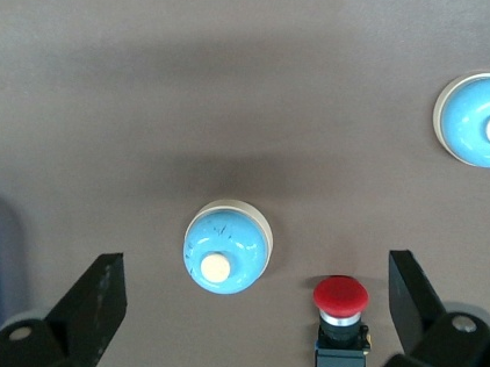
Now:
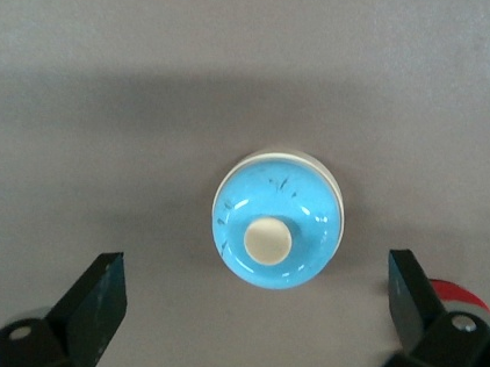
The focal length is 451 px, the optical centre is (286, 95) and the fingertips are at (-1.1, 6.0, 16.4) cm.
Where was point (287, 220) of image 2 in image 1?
[227, 252]
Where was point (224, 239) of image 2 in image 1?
[191, 267]
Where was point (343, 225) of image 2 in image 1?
[271, 246]
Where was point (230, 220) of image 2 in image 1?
[193, 255]
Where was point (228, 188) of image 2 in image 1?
[190, 234]
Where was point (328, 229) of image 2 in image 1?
[256, 253]
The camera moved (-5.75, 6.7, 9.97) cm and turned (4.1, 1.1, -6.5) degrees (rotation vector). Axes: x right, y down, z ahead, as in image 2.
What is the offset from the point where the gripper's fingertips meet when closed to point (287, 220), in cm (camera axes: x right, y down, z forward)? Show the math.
Match in image 1: (227, 252)
Lens distortion: small
Corrected for the turn = (227, 252) rotated by (-4.1, -1.1, 6.5) degrees = (197, 281)
Parallax in x = 197 − 287 = -90 px
Pixels from centre = 197 − 286 = -89 px
Depth = (focal length × move right − pixels from centre × move ahead) ÷ parallax = (451 × (-5.75) − (-89) × 9.97) ÷ (-90) = (-2593.25 − (-887.33)) ÷ (-90) = -1705.92 ÷ (-90) = 19.0 cm
Right of the camera = (x − centre x) × depth ÷ focal length = (287 − 286) × 19.0 ÷ 451 = 0.0 cm
Down from the camera = (y − centre y) × depth ÷ focal length = (220 − 95) × 19.0 ÷ 451 = 5.3 cm
Offset = (right, down, depth) − fingertips = (0.0, 5.3, 19.0) − (-1.1, 6.0, 16.4) = (1.1, -0.7, 2.6) cm
Between the fingers? no
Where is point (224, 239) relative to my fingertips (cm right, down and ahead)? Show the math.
Match in image 1: (191, 267)
Lens distortion: small
Corrected for the turn = (191, 267) rotated by (-4.1, -1.1, 6.5) degrees = (158, 293)
Parallax in x = 158 − 224 = -66 px
Pixels from centre = 158 − 286 = -128 px
Depth = (focal length × move right − pixels from centre × move ahead) ÷ parallax = (451 × (-5.75) − (-128) × 9.97) ÷ (-66) = (-2593.25 − (-1276.16)) ÷ (-66) = -1317.09 ÷ (-66) = 20.0 cm
Right of the camera = (x − centre x) × depth ÷ focal length = (224 − 286) × 20.0 ÷ 451 = -2.7 cm
Down from the camera = (y − centre y) × depth ÷ focal length = (239 − 95) × 20.0 ÷ 451 = 6.4 cm
Offset = (right, down, depth) − fingertips = (-2.7, 6.4, 20.0) − (-1.1, 6.0, 16.4) = (-1.6, 0.4, 3.6) cm
Between the fingers? no
